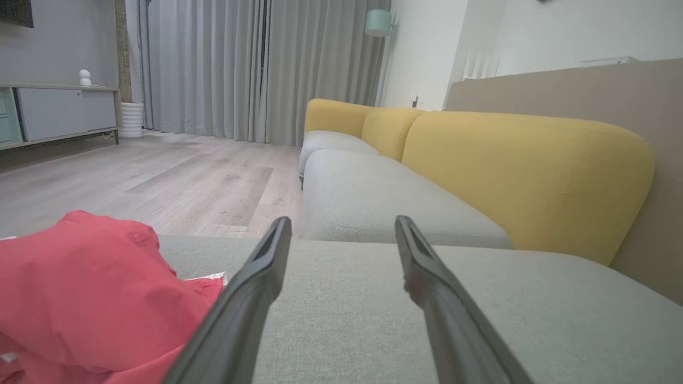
The spot at pixel (379, 358) is at a depth of 239 mm.
The camera's distance to the spot at pixel (392, 31) comes out to 3110 mm.
The estimated depth of the spot at pixel (93, 261) from the camera is 185 mm.
Between the spot at pixel (112, 244) and the spot at pixel (616, 251), the one that comes first in depth is the spot at pixel (112, 244).
The spot at pixel (215, 59) appears at a camera distance of 3122 mm.
The spot at pixel (497, 27) has a depth from the camera of 1700 mm.
